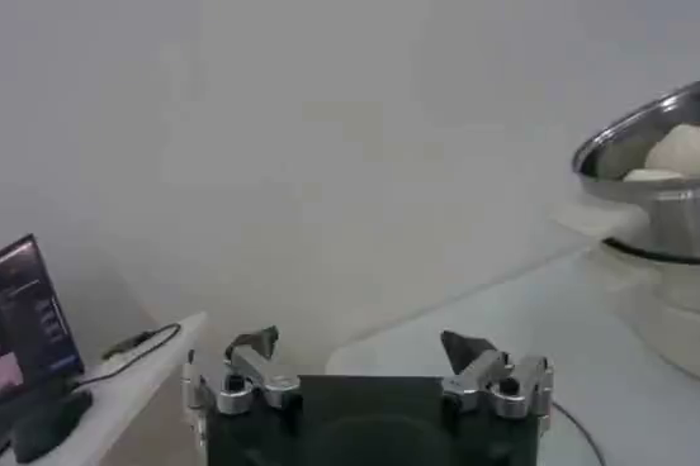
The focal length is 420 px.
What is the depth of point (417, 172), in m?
0.70
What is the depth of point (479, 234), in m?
0.72
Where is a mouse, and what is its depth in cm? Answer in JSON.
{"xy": [42, 429], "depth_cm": 47.2}
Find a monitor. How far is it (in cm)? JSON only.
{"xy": [5, 343], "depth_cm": 72.3}
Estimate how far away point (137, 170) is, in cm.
74.8
